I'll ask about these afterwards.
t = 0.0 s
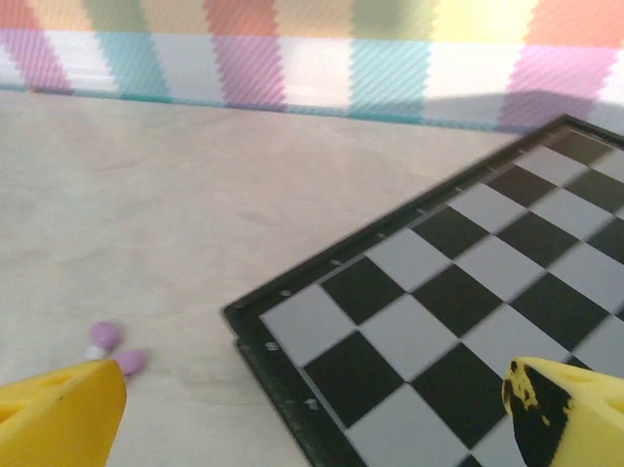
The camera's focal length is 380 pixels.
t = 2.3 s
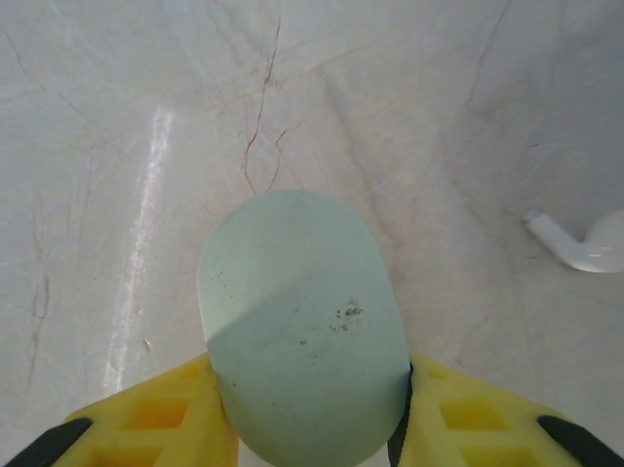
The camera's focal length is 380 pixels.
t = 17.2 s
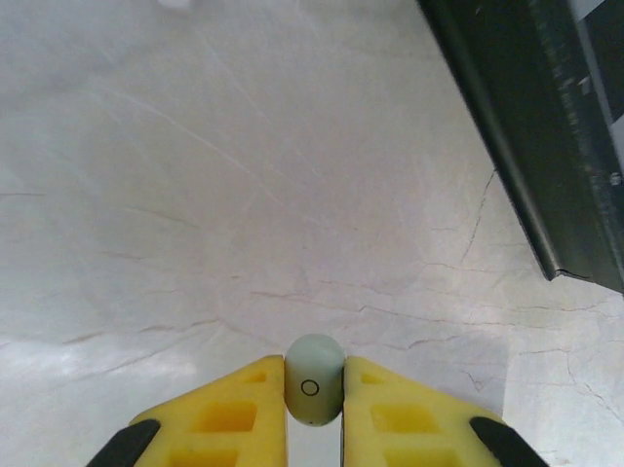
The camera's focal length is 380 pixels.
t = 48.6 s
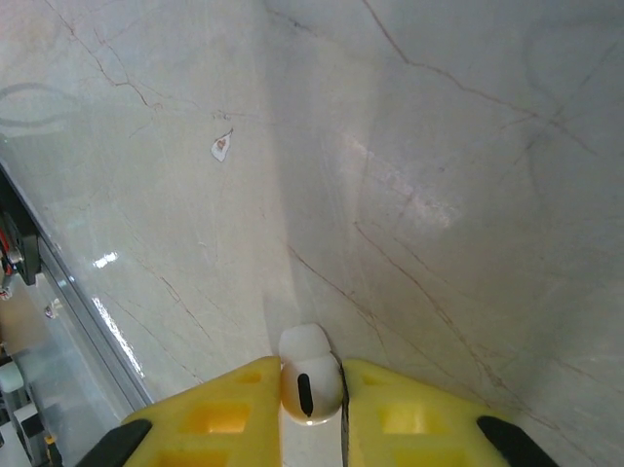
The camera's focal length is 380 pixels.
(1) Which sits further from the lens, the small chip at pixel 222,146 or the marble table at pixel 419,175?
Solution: small chip
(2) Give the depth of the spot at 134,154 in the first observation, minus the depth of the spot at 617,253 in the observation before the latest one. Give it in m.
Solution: 0.281
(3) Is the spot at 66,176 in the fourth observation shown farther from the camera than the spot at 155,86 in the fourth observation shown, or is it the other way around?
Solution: spot at 66,176 in the fourth observation shown
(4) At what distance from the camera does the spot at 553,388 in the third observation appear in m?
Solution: 0.225
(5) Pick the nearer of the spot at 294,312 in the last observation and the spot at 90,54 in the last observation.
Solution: spot at 294,312 in the last observation
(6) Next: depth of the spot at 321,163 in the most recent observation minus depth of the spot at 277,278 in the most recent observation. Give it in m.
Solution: -0.021
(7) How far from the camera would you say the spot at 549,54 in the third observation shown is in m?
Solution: 0.121
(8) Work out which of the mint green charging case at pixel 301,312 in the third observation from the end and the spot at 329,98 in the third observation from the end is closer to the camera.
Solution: mint green charging case at pixel 301,312 in the third observation from the end
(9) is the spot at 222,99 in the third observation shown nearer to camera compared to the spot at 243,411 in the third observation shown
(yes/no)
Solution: No
